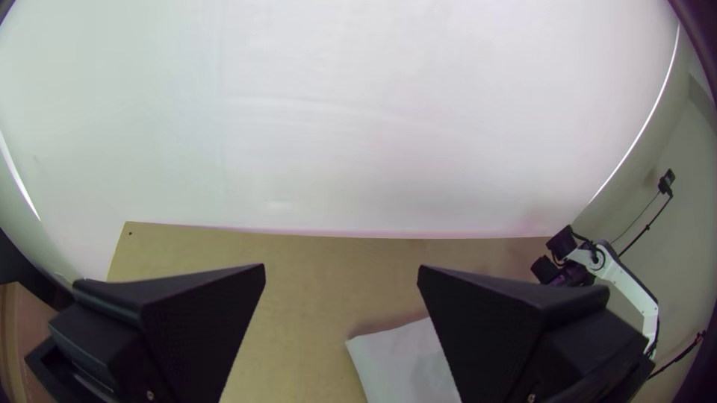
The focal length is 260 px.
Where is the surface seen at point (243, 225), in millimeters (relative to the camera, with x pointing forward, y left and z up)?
(441, 178, -37)

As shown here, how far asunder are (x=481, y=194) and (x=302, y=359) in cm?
45.9

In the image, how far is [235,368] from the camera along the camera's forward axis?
284 mm

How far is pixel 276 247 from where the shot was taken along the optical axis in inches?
17.09

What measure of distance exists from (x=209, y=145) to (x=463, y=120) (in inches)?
14.38

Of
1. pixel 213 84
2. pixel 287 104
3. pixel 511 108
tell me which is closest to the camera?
pixel 213 84

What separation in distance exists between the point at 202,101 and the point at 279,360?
35.7 centimetres

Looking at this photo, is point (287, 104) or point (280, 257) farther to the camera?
point (280, 257)

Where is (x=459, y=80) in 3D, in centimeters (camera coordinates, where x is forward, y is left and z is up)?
(29.0, -15.7, 16.7)

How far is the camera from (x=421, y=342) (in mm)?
368

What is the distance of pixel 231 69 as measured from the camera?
0.238 metres

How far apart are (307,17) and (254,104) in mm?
121

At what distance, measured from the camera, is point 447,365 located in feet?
1.136

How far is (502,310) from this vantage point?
5.3 cm

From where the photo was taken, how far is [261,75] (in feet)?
0.828

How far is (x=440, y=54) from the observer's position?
0.852 ft

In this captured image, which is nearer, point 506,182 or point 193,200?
point 193,200

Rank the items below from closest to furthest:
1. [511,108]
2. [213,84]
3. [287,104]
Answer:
1. [213,84]
2. [287,104]
3. [511,108]

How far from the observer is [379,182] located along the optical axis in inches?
16.49

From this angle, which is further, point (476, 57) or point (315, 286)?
point (315, 286)

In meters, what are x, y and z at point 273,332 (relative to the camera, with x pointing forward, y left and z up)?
(0.336, 0.100, -0.188)

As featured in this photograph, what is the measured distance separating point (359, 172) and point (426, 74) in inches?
7.05

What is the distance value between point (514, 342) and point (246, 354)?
0.359 metres
